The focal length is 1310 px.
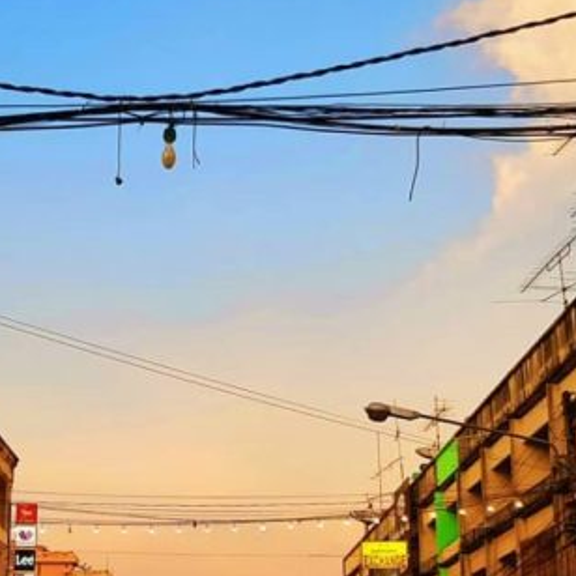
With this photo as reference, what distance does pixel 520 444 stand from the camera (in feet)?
166

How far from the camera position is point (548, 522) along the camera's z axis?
45.8 meters

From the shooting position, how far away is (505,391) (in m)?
52.4

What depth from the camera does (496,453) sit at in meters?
54.5

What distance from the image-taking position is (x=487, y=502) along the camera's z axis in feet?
178

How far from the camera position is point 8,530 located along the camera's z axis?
73.5m

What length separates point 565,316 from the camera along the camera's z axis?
1706 inches

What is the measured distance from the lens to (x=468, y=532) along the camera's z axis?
5877 centimetres
